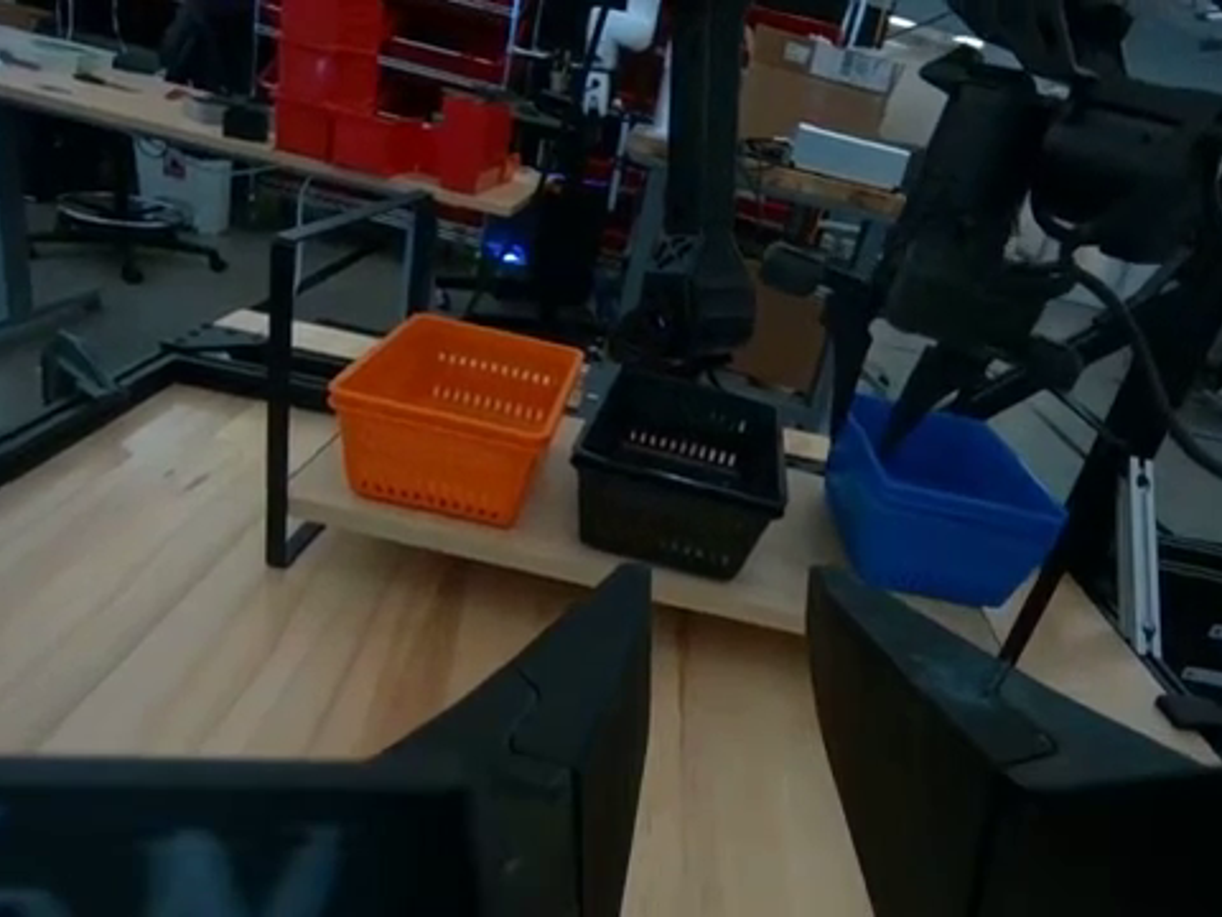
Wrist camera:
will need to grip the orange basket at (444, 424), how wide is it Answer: Approximately 4.3in.
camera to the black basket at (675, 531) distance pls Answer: Maybe 17.3in.
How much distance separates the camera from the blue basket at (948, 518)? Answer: Looks like 17.1in.
